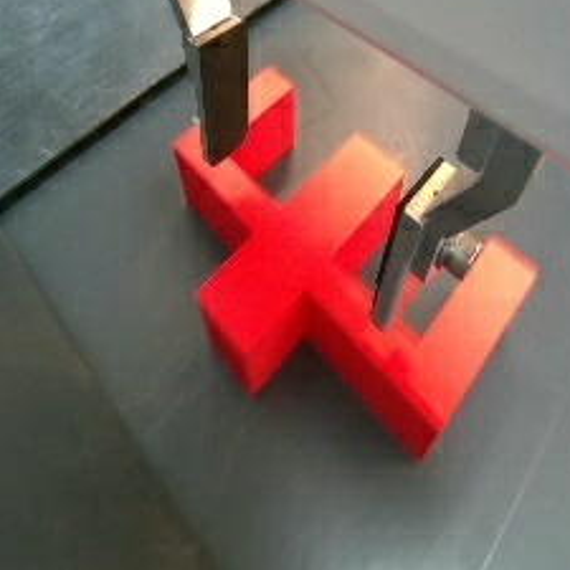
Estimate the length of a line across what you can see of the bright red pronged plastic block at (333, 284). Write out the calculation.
Physical size ≈ 15.0 cm
Opposite edges: (181, 169), (468, 386)
Size in pixels = √((468 - 181)² + (386 - 169)²) = 360 px
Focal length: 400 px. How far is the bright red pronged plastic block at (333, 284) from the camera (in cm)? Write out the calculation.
Distance = focal length · physical size / size in pixels = 400 · 15.0 / 360 = 16.7 cm
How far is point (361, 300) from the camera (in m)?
0.15
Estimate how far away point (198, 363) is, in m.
0.18
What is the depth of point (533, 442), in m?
0.16
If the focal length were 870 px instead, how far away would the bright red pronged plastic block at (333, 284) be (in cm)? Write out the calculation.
Distance = focal length · physical size / size in pixels = 870 · 15.0 / 360 = 36.2 cm
